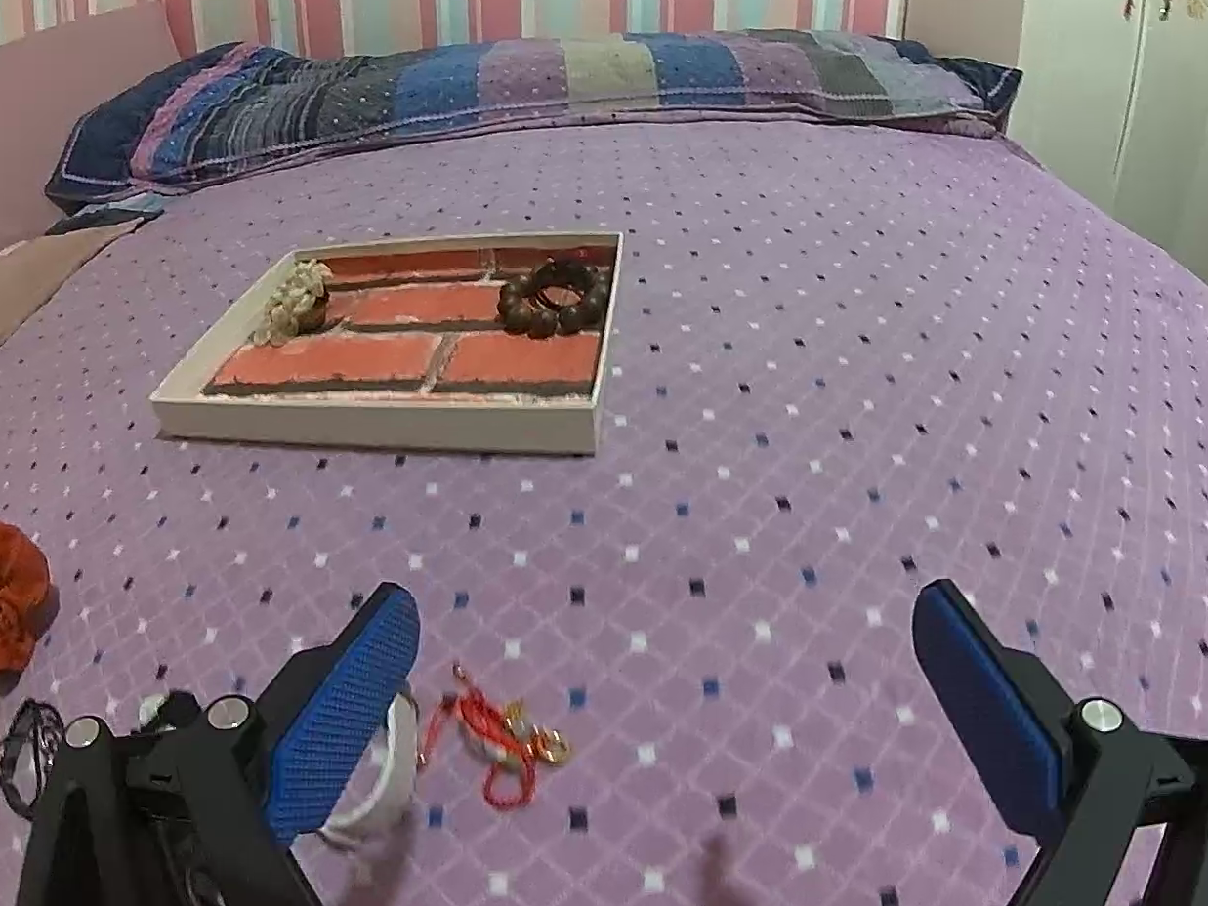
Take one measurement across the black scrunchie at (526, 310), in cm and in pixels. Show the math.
True size ≈ 8.4 cm
Edges: (499, 298), (608, 298)
Apparent size = 608 − 499 = 109 px
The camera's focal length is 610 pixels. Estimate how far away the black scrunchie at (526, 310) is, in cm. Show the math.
Depth = focal length × true size / apparent size = 610 × 8.4 / 109 = 47.0 cm
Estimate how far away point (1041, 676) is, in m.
0.07
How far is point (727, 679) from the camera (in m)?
0.23
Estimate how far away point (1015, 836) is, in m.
0.16
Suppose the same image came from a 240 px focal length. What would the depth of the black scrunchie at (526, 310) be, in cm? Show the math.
Depth = focal length × true size / apparent size = 240 × 8.4 / 109 = 18.5 cm
